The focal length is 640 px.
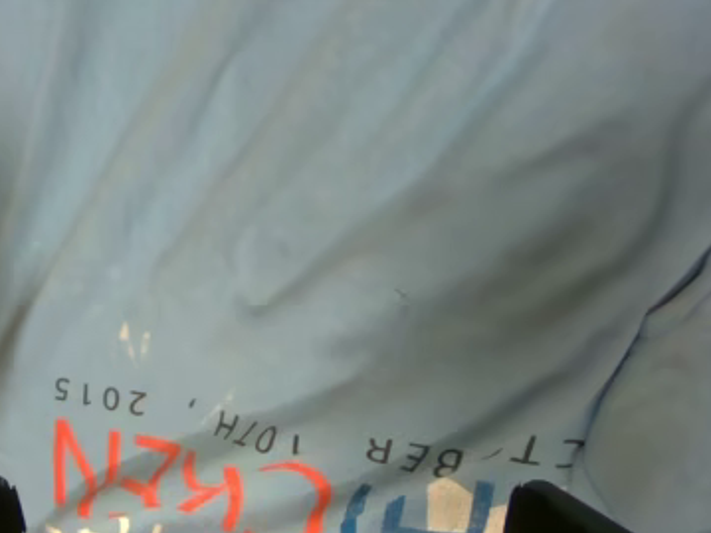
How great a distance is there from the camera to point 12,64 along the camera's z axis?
0.32 meters

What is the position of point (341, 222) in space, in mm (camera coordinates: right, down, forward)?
(-8, -20, 301)

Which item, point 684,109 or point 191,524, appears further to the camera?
point 191,524

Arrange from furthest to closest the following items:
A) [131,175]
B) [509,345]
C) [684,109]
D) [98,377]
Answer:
[98,377] → [131,175] → [509,345] → [684,109]

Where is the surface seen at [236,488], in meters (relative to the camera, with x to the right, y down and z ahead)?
(-0.064, 0.118, 0.334)

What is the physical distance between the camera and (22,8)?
1.030 ft

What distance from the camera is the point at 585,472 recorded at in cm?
29.8

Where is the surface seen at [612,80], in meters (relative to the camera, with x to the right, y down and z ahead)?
(0.100, -0.073, 0.271)

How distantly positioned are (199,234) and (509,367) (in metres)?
0.16

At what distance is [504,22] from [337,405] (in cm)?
18.5

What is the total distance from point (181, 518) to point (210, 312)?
4.78 inches

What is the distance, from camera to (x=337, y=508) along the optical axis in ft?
1.06

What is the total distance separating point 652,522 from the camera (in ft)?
0.96

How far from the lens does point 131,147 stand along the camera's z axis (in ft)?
1.03

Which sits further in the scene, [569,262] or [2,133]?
[2,133]

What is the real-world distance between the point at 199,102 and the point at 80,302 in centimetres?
12.8

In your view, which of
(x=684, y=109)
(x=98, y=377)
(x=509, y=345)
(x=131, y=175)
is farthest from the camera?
(x=98, y=377)

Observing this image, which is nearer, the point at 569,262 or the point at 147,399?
the point at 569,262

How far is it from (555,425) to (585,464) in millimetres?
22

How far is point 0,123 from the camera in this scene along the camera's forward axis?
327mm

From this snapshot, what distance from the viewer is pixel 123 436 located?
343 mm

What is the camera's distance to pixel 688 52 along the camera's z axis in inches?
10.41

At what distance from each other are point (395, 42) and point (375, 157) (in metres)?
0.05
